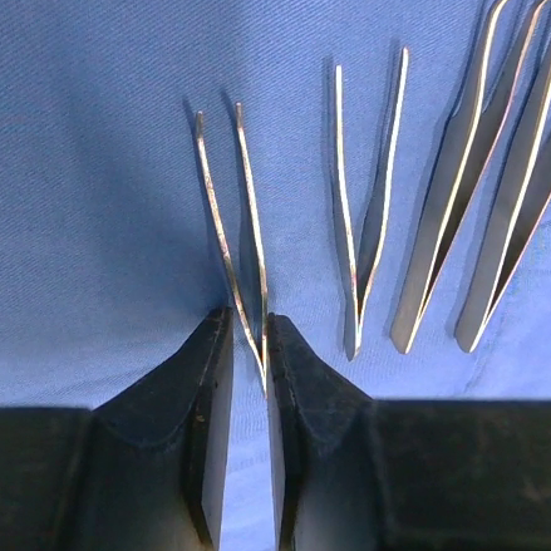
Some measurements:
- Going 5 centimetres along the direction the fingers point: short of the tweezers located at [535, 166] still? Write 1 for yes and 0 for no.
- 0
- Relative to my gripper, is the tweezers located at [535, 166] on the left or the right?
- Confirmed: right.
